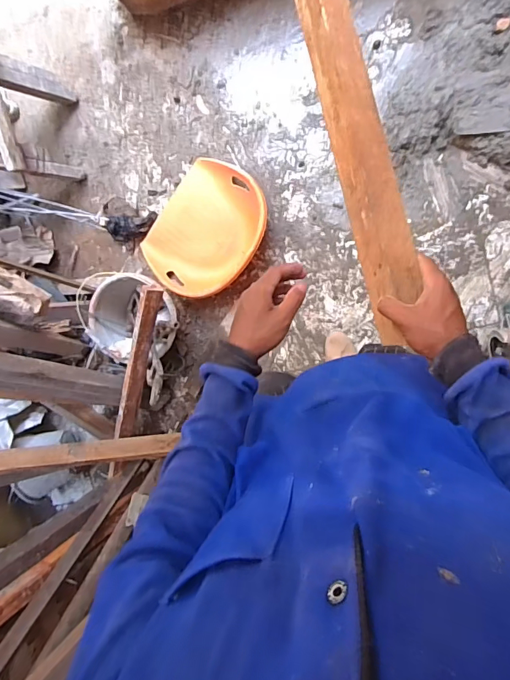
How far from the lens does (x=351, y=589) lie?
0.727 ft

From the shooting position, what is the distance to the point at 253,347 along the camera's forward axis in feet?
1.625

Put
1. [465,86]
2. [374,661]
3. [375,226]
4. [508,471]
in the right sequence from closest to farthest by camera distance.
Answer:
[374,661] → [508,471] → [375,226] → [465,86]

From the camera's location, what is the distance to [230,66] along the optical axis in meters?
1.503

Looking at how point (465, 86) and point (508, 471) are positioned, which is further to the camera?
point (465, 86)

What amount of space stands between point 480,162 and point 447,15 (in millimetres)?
469

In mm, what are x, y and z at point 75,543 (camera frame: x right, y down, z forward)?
(-512, 580, 1226)

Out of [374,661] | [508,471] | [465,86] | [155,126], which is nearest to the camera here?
[374,661]

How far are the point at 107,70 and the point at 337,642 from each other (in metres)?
1.893

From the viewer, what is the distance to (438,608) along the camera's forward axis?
21.7cm

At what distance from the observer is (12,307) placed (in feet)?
4.218

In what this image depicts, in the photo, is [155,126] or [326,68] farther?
[155,126]

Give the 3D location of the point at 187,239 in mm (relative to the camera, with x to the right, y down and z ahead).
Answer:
(-244, -361, 1555)

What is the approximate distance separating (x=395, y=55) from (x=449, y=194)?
1.597 feet

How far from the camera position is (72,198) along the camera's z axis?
1.619 m

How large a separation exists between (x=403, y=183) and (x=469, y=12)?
0.530 metres

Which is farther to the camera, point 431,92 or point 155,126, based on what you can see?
point 155,126

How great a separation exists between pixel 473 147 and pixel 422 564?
57.03 inches

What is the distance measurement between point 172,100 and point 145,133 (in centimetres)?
14.9

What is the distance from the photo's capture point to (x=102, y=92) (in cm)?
160.2

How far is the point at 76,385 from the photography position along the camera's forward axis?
4.277ft

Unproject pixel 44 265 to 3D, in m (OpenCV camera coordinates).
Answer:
(-0.776, -0.273, 1.585)

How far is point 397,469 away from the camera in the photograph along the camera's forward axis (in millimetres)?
354
